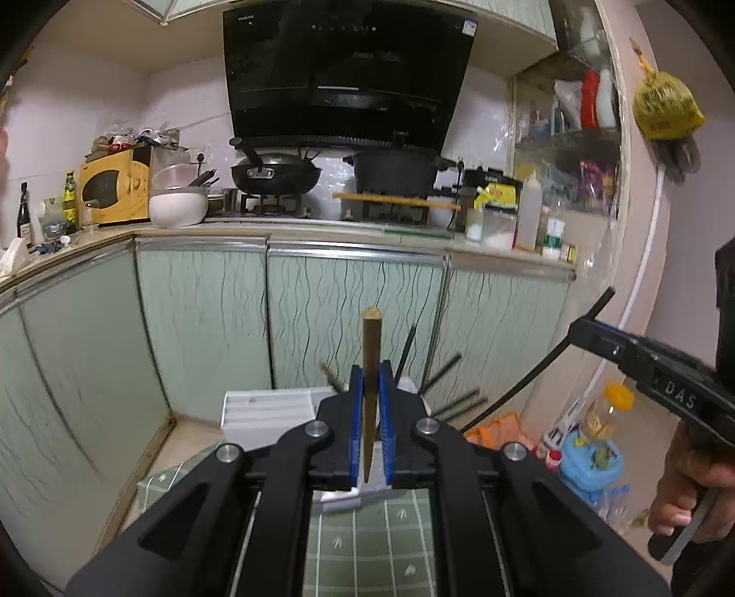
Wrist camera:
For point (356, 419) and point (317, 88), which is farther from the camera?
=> point (317, 88)
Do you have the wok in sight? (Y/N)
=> Y
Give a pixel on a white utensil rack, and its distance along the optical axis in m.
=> (271, 409), 0.290m
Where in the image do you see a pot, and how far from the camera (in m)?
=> (398, 172), 0.809m
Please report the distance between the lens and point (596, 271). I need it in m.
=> 0.588
